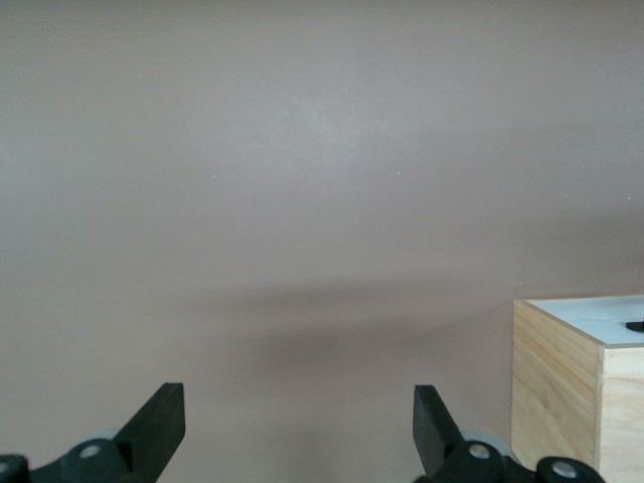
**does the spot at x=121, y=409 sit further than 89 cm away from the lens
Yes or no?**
No.

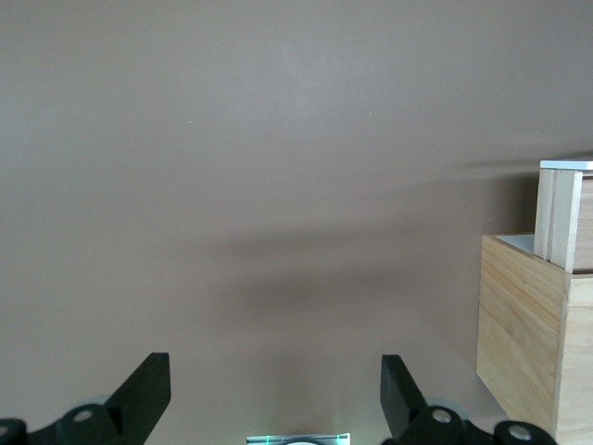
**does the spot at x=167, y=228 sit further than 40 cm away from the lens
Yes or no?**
Yes.

